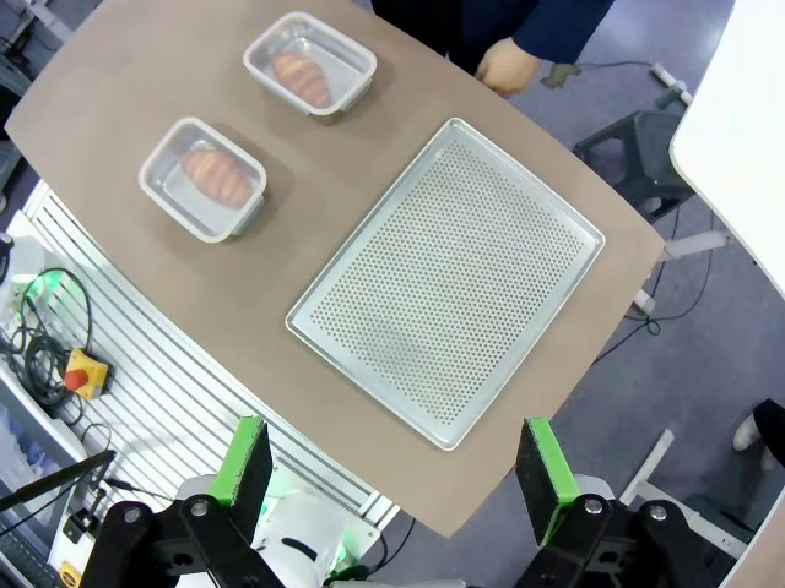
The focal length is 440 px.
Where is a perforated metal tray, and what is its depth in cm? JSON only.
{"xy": [445, 287], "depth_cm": 63.4}
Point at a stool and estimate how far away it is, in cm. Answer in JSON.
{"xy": [653, 186], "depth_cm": 114.4}
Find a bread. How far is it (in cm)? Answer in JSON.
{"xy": [298, 72], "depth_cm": 64.5}
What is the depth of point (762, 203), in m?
0.654
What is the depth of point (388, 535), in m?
1.490
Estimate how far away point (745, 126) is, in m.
0.662
